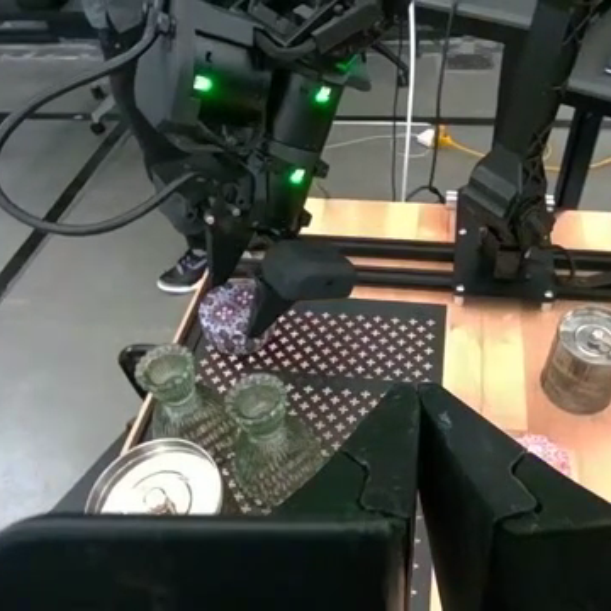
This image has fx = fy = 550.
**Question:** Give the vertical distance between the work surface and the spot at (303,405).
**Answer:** 13.4 cm

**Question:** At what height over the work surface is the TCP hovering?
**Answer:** 42.2 cm

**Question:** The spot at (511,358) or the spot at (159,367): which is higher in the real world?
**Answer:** The spot at (159,367)

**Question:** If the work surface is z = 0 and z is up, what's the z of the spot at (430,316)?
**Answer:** 13.5 cm

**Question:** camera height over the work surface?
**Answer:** 51.8 cm

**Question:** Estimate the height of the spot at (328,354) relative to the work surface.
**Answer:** 13.5 cm

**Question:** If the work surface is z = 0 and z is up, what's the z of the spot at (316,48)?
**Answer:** 37.2 cm

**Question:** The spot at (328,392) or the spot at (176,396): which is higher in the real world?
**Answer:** The spot at (176,396)

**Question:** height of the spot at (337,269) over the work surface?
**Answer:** 25.2 cm

